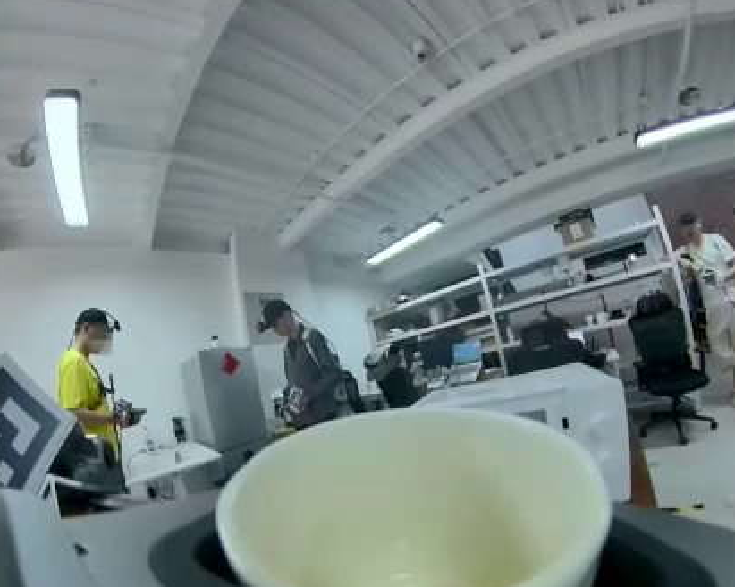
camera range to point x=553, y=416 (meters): 0.4
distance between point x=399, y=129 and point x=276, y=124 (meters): 0.9
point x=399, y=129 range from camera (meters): 2.1
